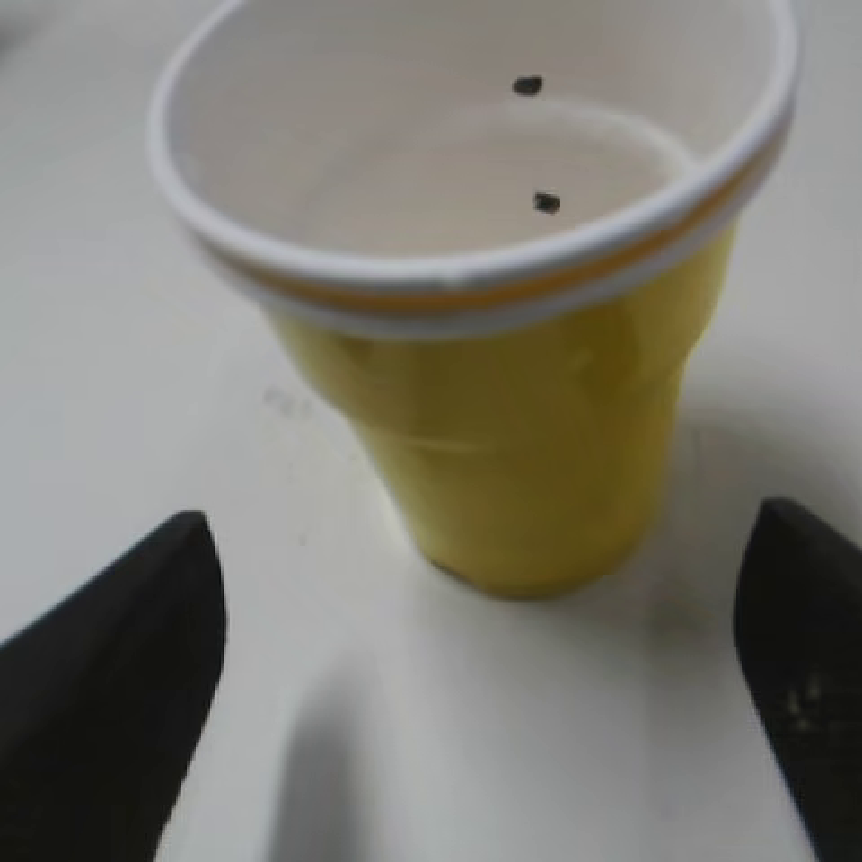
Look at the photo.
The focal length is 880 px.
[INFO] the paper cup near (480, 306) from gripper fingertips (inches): 2.1
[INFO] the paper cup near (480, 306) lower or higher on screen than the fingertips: higher
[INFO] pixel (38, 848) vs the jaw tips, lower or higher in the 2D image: lower
